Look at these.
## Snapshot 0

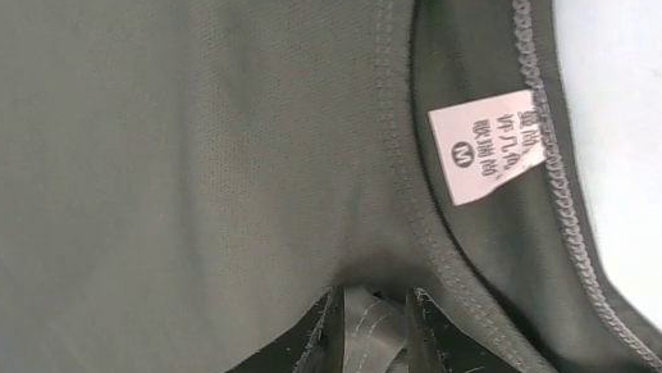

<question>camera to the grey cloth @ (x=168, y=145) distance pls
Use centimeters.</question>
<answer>The grey cloth @ (x=168, y=145) appears at a camera distance of 19.9 cm.</answer>
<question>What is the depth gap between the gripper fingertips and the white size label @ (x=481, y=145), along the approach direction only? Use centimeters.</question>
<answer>The fingertips would draw level with the white size label @ (x=481, y=145) after a forward move of 2.6 cm.</answer>
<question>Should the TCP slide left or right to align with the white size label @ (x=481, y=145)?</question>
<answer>From the hand's current position, the white size label @ (x=481, y=145) is to the right.</answer>
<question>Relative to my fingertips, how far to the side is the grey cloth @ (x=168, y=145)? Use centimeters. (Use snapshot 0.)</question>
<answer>The horizontal offset in the image from the tool tip to the grey cloth @ (x=168, y=145) is 8.3 cm to the left.</answer>
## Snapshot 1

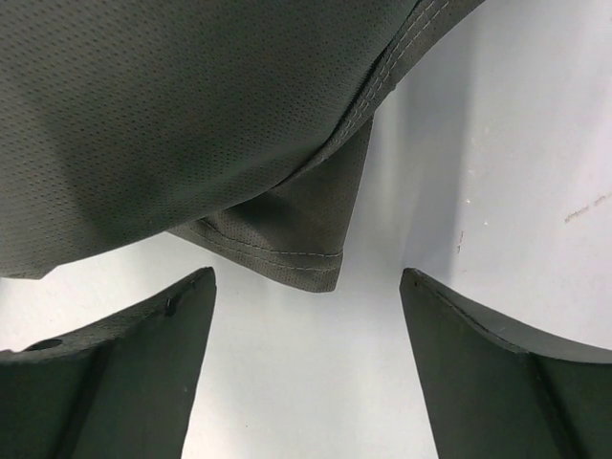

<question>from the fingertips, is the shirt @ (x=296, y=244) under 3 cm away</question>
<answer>yes</answer>
